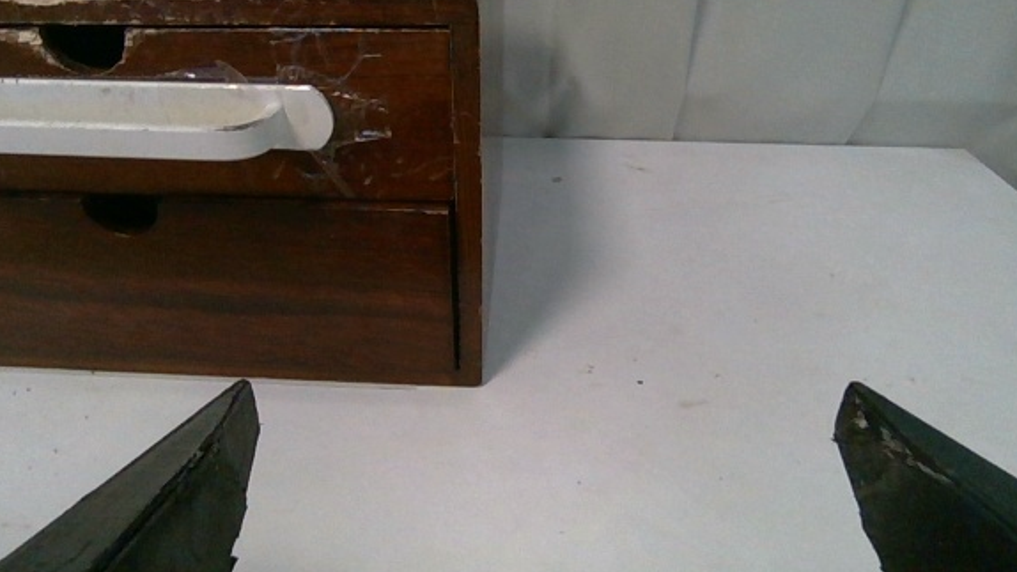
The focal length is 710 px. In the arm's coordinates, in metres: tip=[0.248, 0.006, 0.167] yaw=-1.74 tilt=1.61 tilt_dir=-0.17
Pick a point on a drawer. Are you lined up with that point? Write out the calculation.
Drawer: at (224, 286)
Spot straight below the gripper: below the picture
Error right in the picture ≈ -0.139 m
Error up in the picture ≈ 0.228 m
Picture right, in the arm's axes = (cos(yaw), sin(yaw)) = (cos(-1.74), sin(-1.74)) = (-0.168, -0.986)
Picture up, in the arm's axes = (-sin(yaw), cos(yaw)) = (0.986, -0.168)
Move = error right × picture right + error up × picture up = -0.139 × (-0.168, -0.986) + 0.228 × (0.986, -0.168) = (0.248, 0.099) m
Target = tip + move = (0.248, 0.006) + (0.248, 0.099) = (0.496, 0.105) m
Distance to move = √(0.248² + 0.099²) = 0.267 m
Lined up (within 0.02 m)? 0.267 ≥ 0.02, so no
